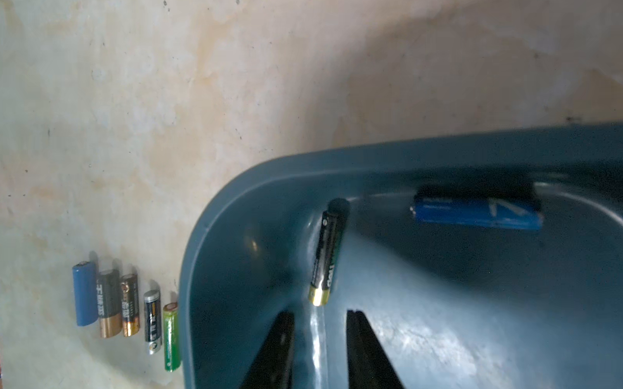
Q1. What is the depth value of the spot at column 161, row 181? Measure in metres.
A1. Depth: 0.176 metres.

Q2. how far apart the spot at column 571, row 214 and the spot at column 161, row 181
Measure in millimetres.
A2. Roughly 211 millimetres.

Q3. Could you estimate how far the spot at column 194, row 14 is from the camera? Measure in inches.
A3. Close to 5.9 inches.

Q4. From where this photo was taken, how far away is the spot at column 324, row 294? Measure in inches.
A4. 5.1 inches or so.

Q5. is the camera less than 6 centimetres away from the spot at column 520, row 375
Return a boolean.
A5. false

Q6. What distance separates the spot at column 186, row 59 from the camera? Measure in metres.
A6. Roughly 0.155 metres.

